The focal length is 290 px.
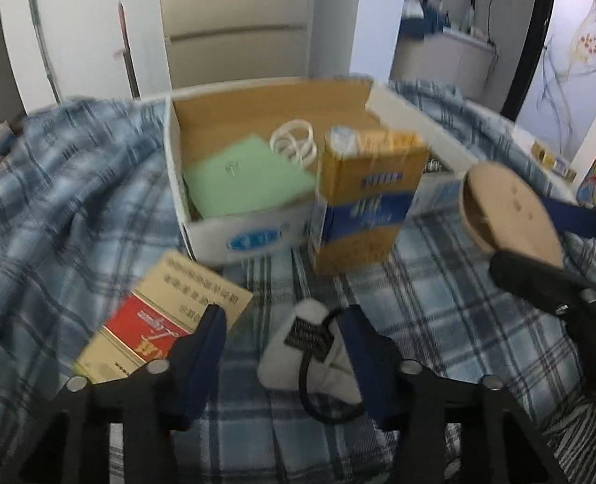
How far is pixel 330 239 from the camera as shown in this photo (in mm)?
146

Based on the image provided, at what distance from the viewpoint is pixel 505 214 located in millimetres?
108

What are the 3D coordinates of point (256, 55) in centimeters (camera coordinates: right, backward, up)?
(-14.3, -89.1, 68.4)

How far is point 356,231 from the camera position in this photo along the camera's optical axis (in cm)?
14.9

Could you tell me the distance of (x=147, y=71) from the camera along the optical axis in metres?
1.150

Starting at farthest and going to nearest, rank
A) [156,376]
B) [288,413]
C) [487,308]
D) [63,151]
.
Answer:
[63,151] → [487,308] → [288,413] → [156,376]

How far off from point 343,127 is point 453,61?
1.484 m

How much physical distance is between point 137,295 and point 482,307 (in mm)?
213

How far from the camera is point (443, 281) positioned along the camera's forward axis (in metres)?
0.179

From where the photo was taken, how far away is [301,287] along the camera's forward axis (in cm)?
16.6

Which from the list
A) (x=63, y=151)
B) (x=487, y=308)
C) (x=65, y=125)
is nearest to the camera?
(x=487, y=308)

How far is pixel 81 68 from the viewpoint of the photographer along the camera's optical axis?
0.959m

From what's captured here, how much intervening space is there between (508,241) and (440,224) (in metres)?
0.119

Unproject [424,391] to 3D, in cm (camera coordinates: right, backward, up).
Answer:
(3.4, -6.4, -4.0)

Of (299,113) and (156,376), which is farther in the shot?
(299,113)

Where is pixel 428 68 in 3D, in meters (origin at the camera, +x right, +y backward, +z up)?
(0.698, -1.205, 0.904)

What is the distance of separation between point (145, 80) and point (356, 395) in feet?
5.340

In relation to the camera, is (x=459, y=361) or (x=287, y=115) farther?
(x=287, y=115)

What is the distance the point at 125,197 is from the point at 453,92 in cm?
49.9

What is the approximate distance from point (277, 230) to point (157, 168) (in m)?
0.143

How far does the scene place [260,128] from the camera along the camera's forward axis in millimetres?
276

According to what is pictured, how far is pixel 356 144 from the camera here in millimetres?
116
